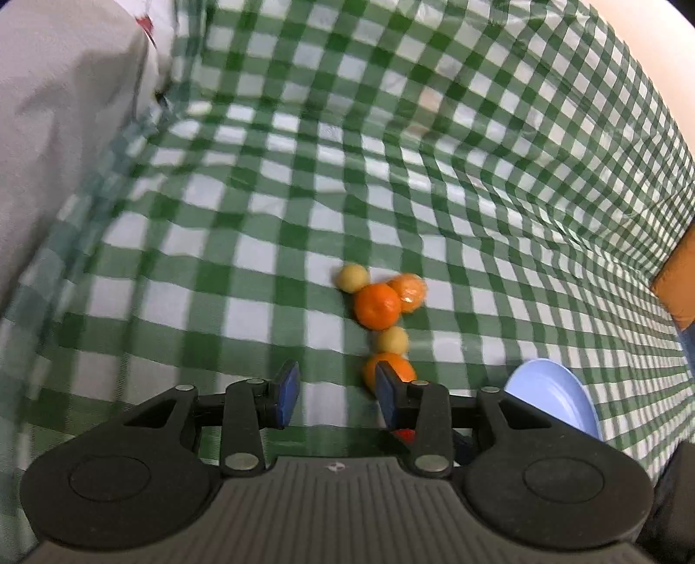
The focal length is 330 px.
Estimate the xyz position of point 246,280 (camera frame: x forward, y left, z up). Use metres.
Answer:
(0.245, 0.071, 0.007)

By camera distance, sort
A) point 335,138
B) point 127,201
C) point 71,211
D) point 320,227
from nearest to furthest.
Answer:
point 71,211 → point 127,201 → point 320,227 → point 335,138

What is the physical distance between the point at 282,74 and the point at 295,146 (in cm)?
11.2

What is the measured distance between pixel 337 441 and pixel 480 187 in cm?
43.7

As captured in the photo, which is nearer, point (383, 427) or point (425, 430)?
point (425, 430)

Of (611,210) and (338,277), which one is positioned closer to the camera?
(338,277)

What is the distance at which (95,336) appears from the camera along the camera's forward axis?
17.3cm

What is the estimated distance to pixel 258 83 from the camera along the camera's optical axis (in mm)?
354

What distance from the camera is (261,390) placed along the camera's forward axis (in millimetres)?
99

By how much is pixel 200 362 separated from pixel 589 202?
2.462ft

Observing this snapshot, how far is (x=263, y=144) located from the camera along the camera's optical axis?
342 mm

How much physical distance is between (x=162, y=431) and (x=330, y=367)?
178 mm

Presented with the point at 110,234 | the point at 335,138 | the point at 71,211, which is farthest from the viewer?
the point at 335,138

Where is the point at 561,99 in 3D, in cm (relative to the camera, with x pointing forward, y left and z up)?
(38.0, -37.9, 32.5)

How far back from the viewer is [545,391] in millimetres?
295

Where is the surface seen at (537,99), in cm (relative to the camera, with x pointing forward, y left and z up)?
(38.6, -32.4, 31.1)

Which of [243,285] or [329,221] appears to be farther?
[329,221]

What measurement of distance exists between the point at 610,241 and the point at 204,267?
866mm

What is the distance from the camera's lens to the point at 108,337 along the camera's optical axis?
0.579ft

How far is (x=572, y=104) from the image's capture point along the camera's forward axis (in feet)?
1.257

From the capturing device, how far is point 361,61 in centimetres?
35.0

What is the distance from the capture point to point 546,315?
371 millimetres

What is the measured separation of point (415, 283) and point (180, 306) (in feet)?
0.643
